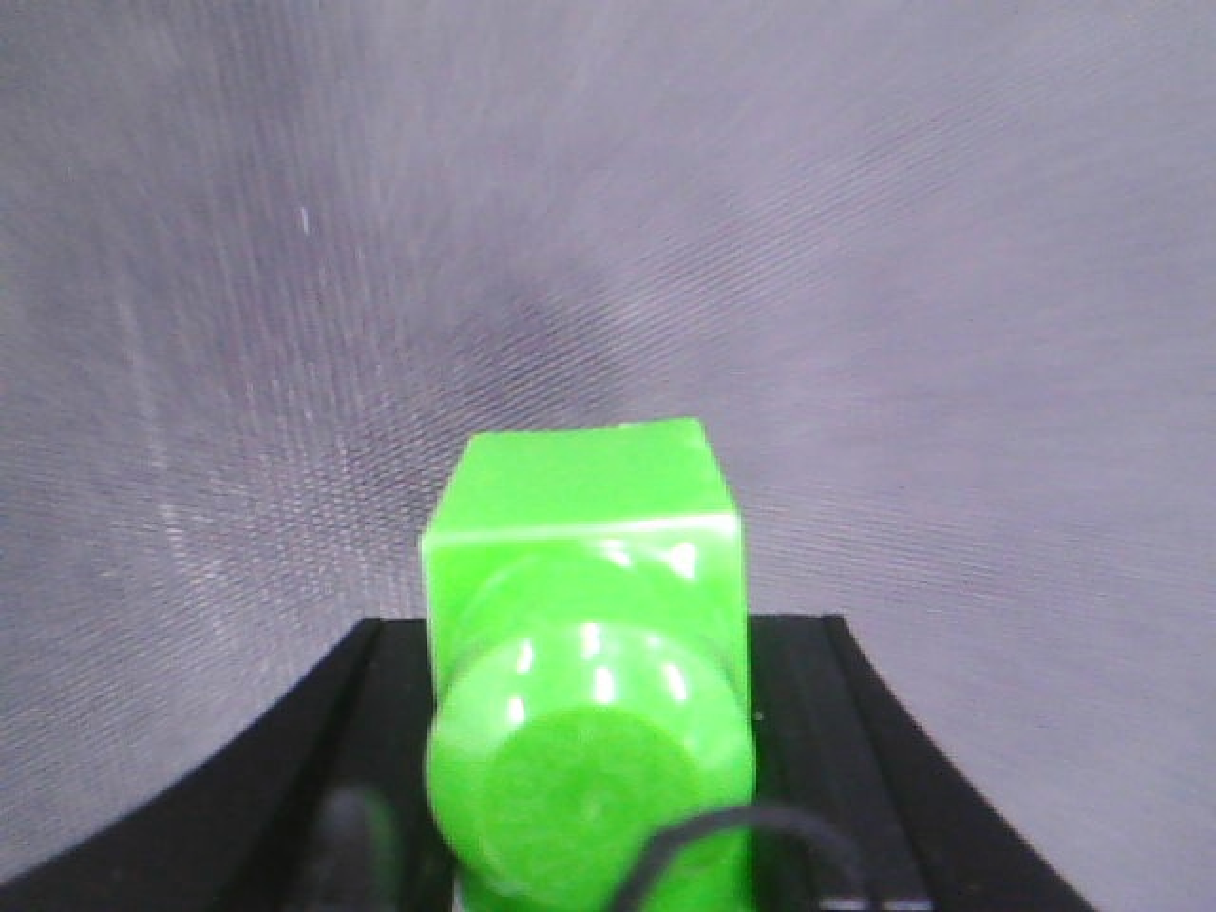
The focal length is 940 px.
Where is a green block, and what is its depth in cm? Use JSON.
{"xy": [584, 550], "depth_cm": 8.8}
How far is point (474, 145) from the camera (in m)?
0.18
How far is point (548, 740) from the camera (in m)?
0.08
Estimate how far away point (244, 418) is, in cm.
18.9
